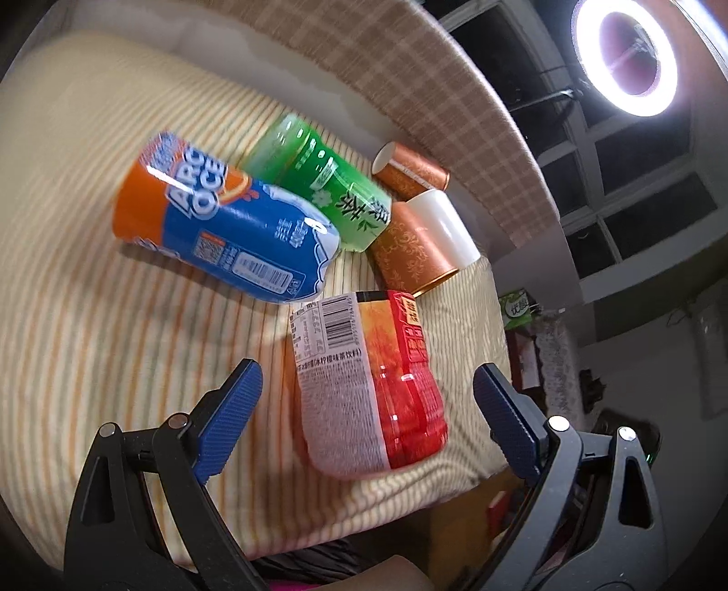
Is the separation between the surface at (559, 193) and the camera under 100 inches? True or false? true
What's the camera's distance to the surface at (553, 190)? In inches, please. 54.9 inches
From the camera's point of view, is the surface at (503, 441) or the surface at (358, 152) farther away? the surface at (358, 152)
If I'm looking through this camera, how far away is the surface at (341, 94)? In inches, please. 11.2 inches
